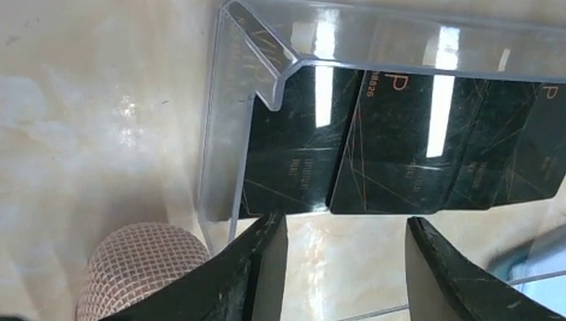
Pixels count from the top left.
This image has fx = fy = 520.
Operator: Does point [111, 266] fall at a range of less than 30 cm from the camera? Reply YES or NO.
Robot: YES
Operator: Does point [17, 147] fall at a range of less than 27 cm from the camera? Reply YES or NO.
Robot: YES
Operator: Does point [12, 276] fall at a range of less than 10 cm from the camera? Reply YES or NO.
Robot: NO
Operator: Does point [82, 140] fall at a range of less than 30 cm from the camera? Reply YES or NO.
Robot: YES
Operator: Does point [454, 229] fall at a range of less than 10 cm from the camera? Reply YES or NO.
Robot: NO
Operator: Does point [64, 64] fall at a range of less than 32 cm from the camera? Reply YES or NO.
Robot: YES
